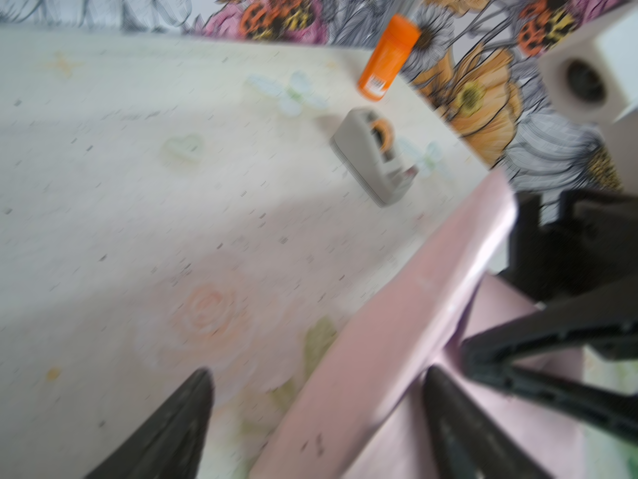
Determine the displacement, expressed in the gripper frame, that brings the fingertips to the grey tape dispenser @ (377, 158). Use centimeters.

7.6cm to the right, 1.4cm up, 27.2cm forward

